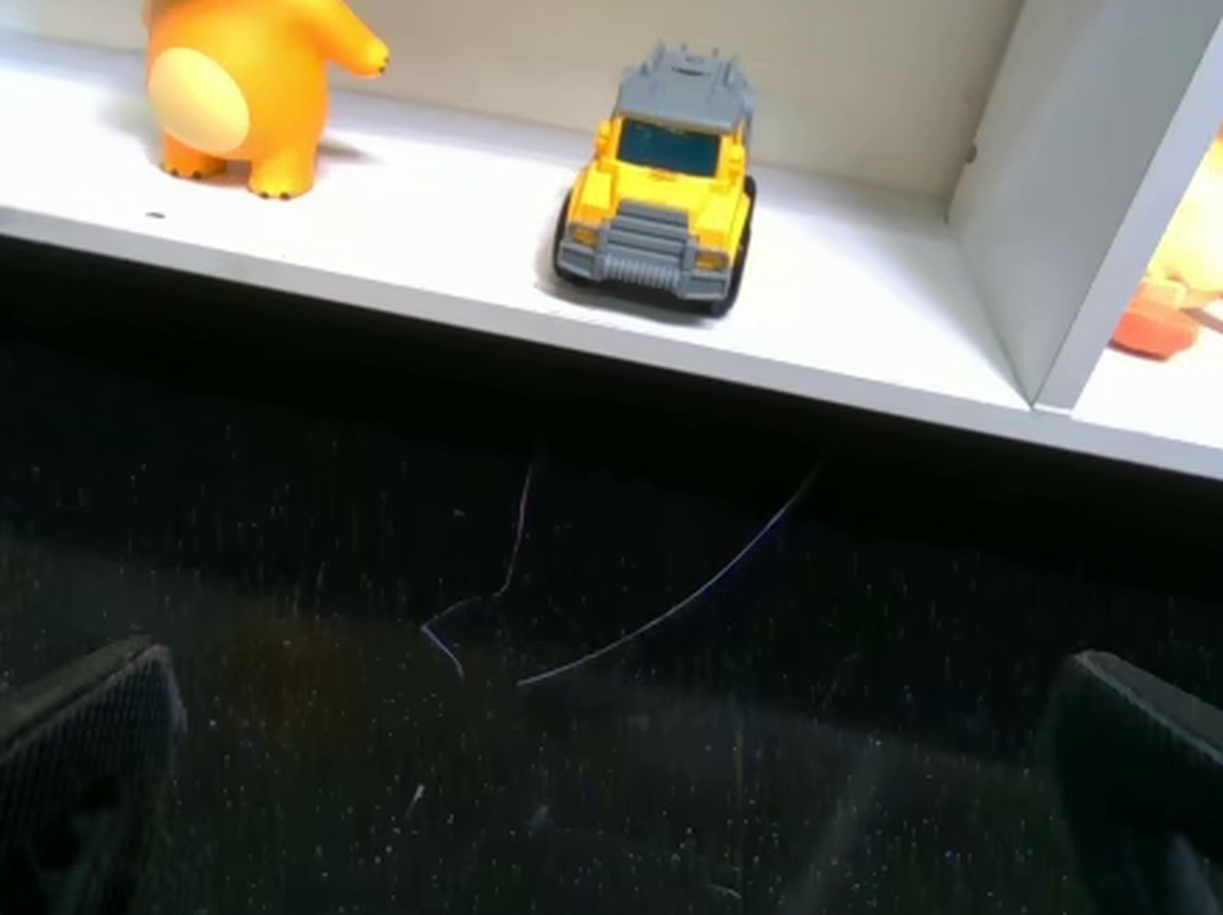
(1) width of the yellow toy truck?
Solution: 5 cm
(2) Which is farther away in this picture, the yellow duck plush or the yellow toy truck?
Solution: the yellow duck plush
